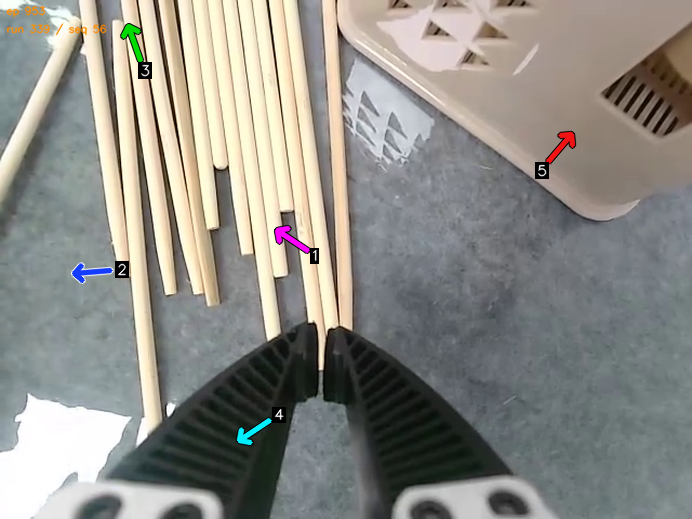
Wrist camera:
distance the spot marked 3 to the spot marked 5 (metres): 0.168
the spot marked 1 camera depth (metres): 0.183
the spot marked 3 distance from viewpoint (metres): 0.187
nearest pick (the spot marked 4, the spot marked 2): spot marked 4
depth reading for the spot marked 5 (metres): 0.165
